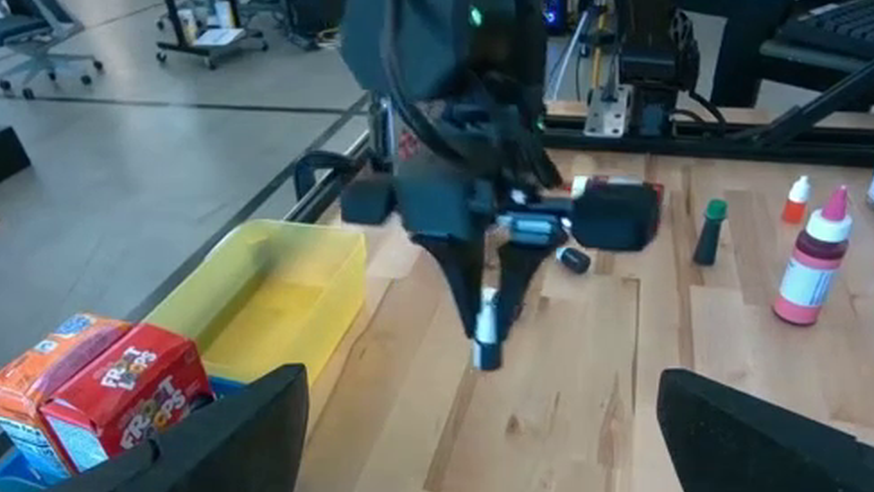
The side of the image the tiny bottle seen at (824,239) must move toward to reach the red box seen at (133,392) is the left.
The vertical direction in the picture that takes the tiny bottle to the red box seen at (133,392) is down.
